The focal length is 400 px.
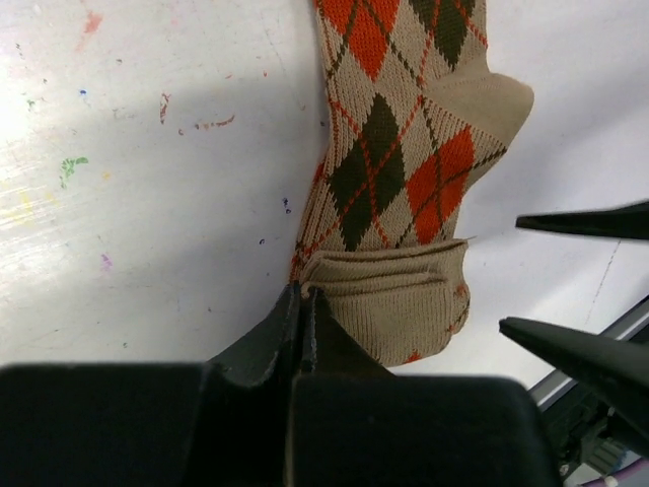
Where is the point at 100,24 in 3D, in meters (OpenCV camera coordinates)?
(-0.062, -0.061, 0.109)

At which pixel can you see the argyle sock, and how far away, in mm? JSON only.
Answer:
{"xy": [395, 174], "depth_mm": 154}

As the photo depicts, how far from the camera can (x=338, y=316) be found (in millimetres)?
150

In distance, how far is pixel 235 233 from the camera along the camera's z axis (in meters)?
0.141

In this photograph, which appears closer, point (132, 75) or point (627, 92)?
point (132, 75)

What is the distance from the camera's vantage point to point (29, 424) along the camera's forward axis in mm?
32

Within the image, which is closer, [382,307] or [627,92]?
[382,307]

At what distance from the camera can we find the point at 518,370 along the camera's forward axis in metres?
0.252

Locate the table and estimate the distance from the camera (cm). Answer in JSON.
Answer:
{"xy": [153, 204], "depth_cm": 12.6}

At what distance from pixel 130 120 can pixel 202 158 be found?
0.024 metres

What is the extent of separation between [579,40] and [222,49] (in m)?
0.190

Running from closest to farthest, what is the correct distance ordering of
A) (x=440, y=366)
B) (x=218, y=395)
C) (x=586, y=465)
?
(x=218, y=395) < (x=440, y=366) < (x=586, y=465)

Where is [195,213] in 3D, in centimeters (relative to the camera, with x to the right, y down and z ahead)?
(-4.3, -1.1, 13.3)

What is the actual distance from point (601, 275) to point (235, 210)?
26.8 cm

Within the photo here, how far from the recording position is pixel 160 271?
5.19 inches

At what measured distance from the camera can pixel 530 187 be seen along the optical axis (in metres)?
0.215

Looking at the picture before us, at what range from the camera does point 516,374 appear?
0.829 ft

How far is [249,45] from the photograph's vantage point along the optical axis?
129 mm

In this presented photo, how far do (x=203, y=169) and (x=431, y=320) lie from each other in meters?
0.105

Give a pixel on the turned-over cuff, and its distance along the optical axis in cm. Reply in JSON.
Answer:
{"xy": [390, 299], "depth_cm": 15.6}
